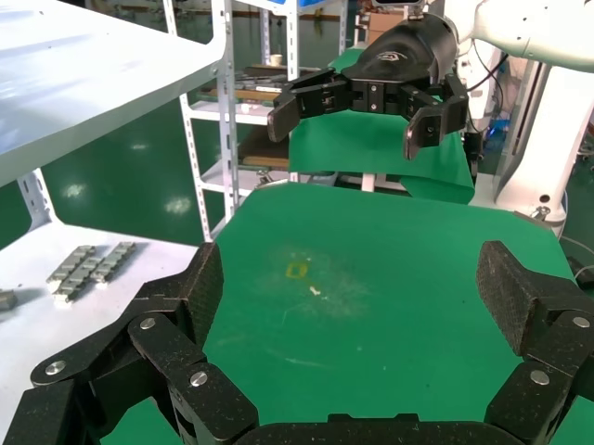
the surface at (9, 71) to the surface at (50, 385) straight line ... 50.1 cm
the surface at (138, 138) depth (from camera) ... 321.6 cm
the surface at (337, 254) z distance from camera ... 65.6 cm
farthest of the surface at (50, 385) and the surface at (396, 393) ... the surface at (396, 393)
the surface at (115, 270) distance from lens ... 75.5 cm
